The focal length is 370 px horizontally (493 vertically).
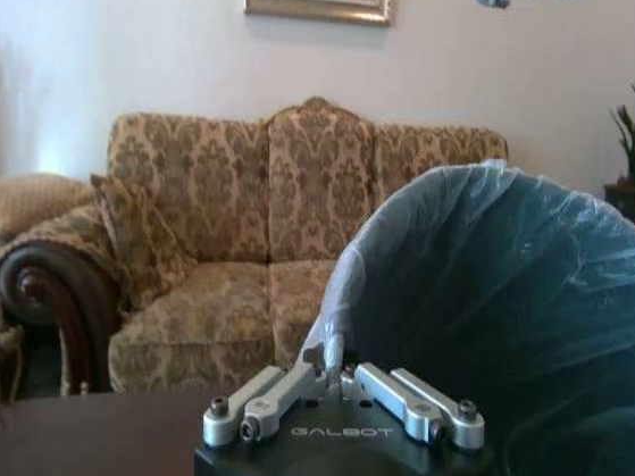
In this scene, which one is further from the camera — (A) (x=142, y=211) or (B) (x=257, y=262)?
(B) (x=257, y=262)

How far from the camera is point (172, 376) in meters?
1.206

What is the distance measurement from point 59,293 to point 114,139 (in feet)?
2.331

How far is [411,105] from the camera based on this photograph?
2.192 m

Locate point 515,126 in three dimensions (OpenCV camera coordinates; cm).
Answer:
(123.2, -52.2, 231.5)

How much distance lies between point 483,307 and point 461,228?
2.06 inches

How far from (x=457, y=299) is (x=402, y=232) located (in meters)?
0.071

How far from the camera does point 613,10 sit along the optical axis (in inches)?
90.55

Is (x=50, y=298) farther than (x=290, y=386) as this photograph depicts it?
Yes

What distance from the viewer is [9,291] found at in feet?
3.744

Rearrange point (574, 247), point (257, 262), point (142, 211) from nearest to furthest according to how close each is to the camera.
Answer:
point (574, 247), point (142, 211), point (257, 262)

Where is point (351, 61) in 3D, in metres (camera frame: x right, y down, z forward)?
(0.193, -0.751, 2.097)

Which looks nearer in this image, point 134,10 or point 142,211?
point 142,211

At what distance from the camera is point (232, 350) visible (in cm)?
123.1

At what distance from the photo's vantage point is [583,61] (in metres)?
2.321

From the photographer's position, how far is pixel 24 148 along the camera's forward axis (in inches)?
74.37

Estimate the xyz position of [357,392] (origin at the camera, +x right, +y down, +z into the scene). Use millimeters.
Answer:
(20, 59, 190)

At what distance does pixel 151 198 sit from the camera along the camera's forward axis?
169.7 cm

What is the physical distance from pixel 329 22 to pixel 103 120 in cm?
128.1

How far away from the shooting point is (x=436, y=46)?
216.0 centimetres

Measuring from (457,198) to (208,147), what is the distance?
1638 millimetres

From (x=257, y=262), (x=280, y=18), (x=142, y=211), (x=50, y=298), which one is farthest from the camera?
(x=280, y=18)

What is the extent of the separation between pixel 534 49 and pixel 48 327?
8.789 ft
